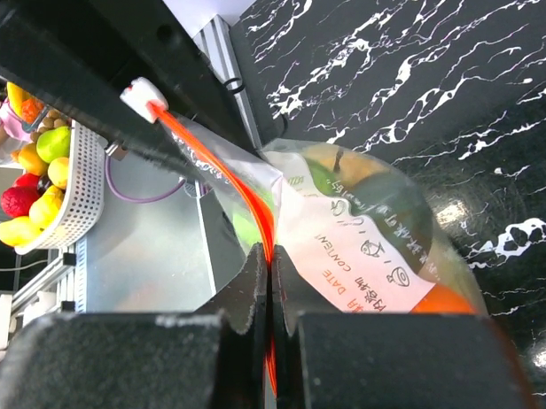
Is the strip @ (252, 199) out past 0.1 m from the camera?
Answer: yes
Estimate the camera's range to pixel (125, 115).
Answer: 14.5 cm
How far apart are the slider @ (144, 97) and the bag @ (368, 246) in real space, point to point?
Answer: 12.1 cm
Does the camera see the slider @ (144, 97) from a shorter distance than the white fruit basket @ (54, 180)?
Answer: yes
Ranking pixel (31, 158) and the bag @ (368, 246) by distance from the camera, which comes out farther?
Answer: pixel (31, 158)
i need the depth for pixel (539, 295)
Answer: 27.3 cm
